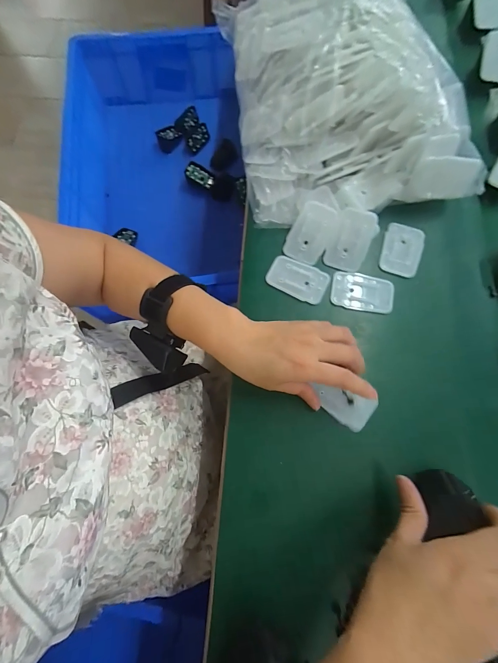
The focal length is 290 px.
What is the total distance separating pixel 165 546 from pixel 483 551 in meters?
0.294

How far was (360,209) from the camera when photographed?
0.328 m

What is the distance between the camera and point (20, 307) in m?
0.181

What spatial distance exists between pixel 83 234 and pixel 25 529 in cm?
25.5

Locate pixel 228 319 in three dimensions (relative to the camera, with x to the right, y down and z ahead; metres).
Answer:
(-0.019, -0.012, 0.273)

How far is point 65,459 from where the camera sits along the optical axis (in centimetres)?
19.9

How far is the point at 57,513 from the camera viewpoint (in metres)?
0.192

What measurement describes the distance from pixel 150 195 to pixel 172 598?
858 mm

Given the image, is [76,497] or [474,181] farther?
[474,181]

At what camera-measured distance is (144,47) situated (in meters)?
0.617

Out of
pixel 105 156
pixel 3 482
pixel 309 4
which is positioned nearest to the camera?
pixel 3 482

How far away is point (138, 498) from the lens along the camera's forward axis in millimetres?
286

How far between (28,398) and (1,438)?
1.35 inches

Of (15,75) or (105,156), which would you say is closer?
(105,156)

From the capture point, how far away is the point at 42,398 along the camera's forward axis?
19.9cm

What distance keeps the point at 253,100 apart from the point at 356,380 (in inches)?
14.58

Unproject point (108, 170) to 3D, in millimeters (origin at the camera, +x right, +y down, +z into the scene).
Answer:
(-371, -425, 754)

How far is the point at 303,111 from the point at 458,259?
0.262 meters

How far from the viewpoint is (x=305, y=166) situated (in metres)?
0.332

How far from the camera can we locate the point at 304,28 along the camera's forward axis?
1.089ft

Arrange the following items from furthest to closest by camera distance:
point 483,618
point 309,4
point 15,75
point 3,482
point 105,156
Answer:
point 15,75 → point 105,156 → point 309,4 → point 483,618 → point 3,482

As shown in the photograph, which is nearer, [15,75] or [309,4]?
[309,4]

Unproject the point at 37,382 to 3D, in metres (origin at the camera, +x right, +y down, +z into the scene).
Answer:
(-0.146, 0.035, 0.196)
